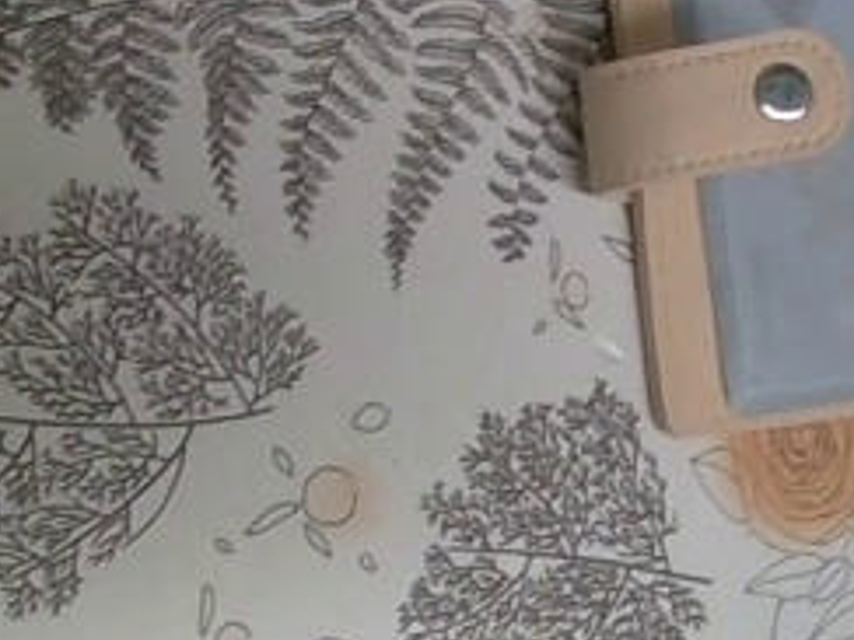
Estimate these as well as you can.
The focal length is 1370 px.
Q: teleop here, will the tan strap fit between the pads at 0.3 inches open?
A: no
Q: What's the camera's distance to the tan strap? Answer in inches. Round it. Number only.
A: 9
